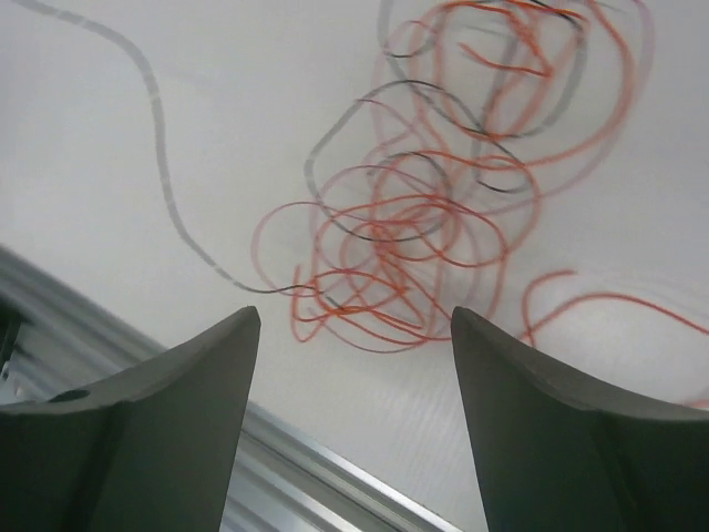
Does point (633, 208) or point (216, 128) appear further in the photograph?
point (216, 128)

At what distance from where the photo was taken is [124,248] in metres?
0.38

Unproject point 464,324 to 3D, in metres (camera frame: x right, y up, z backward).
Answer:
(0.034, -0.016, -0.136)

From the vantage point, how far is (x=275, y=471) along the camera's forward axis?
330 millimetres

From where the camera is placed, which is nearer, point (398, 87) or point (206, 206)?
point (398, 87)

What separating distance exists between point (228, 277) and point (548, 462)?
29.8 cm

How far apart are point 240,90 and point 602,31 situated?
0.820 feet

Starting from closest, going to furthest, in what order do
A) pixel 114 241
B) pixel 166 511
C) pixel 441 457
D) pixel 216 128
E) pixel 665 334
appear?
pixel 166 511
pixel 665 334
pixel 441 457
pixel 216 128
pixel 114 241

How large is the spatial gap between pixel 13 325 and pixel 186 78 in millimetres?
293

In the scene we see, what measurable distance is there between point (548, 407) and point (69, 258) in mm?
441

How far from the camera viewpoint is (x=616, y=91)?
0.25 m

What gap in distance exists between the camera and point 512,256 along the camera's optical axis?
0.892 feet

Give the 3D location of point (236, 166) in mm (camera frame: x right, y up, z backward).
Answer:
(-93, 82, -337)

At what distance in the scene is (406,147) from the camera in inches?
11.56

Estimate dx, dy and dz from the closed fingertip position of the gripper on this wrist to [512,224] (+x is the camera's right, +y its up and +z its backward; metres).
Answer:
(0.100, 0.047, -0.123)

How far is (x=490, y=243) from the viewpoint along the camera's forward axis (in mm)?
276

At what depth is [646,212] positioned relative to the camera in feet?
0.81

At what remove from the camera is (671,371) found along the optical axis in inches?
9.62

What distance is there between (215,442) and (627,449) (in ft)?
0.30

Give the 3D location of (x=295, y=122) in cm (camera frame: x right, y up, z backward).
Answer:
(-4.5, 11.1, -32.1)

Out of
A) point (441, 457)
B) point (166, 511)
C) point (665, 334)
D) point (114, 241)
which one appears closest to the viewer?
point (166, 511)

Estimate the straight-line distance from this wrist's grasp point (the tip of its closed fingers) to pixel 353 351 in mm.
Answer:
162

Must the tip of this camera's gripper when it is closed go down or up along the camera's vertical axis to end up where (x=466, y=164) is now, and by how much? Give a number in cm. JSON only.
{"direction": "up", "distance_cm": 8.7}

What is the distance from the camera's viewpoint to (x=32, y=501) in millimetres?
53

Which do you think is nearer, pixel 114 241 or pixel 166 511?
pixel 166 511

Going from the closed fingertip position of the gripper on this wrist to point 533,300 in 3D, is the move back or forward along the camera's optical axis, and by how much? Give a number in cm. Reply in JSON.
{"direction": "forward", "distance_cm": 11.9}

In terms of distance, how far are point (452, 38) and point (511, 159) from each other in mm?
90
